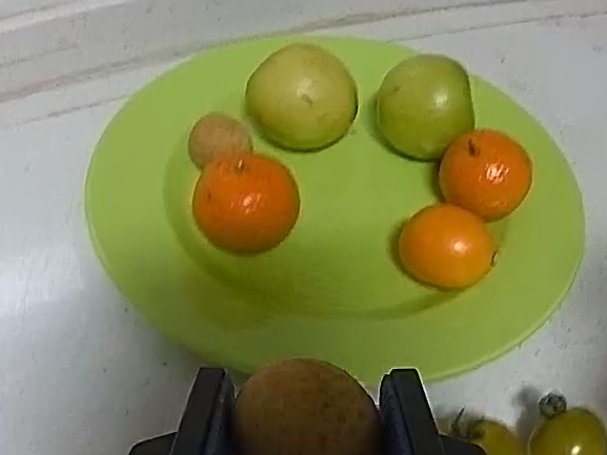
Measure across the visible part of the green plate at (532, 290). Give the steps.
Real size ≈ 21.9 cm
Edge pixels: (83, 188), (585, 229)
Size in the image = √((585 − 83)² + (229 − 188)²) = 504 px
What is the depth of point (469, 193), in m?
0.267
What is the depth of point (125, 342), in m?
0.238
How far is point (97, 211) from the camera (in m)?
0.257
